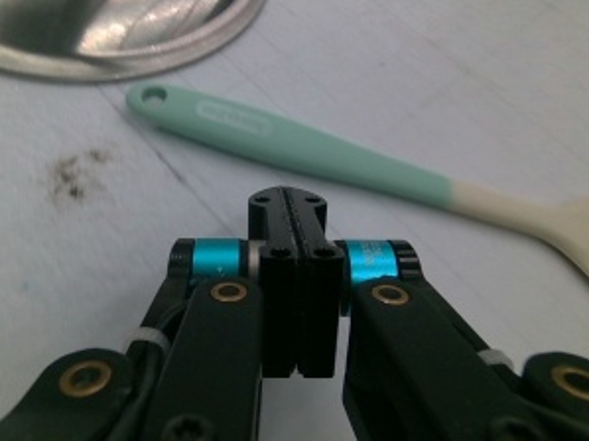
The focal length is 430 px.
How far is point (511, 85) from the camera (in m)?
0.174
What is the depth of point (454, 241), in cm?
13.4
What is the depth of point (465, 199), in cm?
13.7
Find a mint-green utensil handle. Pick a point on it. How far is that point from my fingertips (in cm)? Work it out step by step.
Where the fingertips would meet: pixel (278, 233), depth ≈ 11.4 cm
Mint-green utensil handle: pixel (247, 130), depth ≈ 13.6 cm
Ahead = object depth - fingertip depth = 13.6 - 11.4 = 2.2 cm
Right of the fingertips ≈ -0.8 cm
Down from the fingertips ≈ -3.1 cm
Distance = √(ahead² + right² + down²) = √(2.2² + (-0.8)² + (-3.1)²) = 3.9 cm
